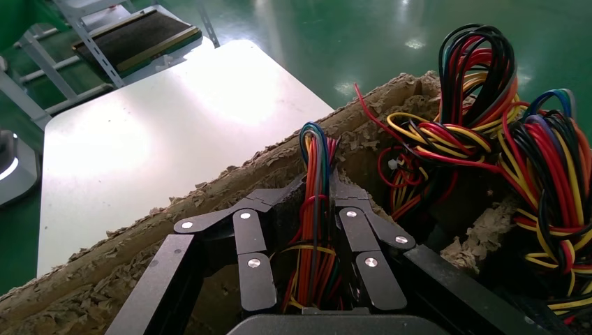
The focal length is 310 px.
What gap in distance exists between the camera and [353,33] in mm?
2235

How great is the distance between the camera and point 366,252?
0.315 ft

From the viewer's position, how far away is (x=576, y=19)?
74.01 inches

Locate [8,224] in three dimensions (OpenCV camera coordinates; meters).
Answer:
(-1.403, 0.258, 1.462)

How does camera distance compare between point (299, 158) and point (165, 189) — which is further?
point (165, 189)

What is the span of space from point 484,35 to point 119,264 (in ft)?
0.657

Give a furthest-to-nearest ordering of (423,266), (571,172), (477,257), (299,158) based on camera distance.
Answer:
1. (299,158)
2. (477,257)
3. (571,172)
4. (423,266)

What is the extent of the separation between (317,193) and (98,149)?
2.305 feet

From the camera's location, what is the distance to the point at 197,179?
56.5 cm

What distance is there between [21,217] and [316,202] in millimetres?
1928

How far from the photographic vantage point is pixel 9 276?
49.74 inches

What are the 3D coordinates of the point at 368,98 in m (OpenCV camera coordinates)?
(0.044, -0.046, 0.193)

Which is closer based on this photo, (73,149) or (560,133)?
(560,133)

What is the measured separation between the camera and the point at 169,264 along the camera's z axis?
0.303ft

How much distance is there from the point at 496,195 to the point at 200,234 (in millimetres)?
150

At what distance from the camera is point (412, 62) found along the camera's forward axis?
1886 mm

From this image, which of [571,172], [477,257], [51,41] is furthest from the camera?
[51,41]

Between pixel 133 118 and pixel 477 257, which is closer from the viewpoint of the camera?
pixel 477 257

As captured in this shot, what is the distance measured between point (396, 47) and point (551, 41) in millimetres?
880

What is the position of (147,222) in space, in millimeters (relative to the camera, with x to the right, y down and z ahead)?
(-77, 26, 154)

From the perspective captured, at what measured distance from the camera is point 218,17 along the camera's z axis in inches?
114.14

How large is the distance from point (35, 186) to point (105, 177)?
1380 mm

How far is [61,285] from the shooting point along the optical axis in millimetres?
142
